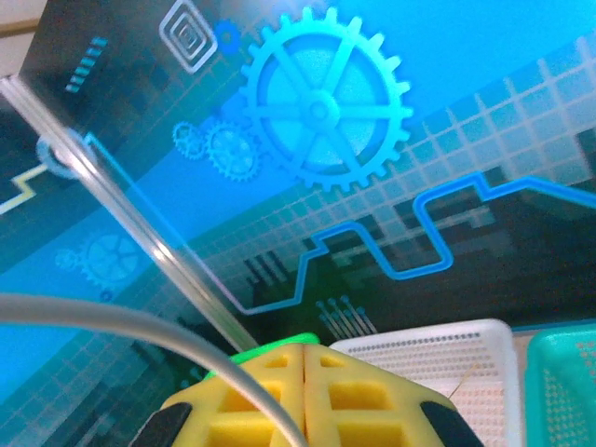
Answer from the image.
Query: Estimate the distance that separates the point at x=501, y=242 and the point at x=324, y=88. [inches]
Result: 14.3 in
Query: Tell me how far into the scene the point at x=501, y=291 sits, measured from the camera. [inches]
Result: 24.3 in
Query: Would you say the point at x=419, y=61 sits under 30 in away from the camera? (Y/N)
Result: Y
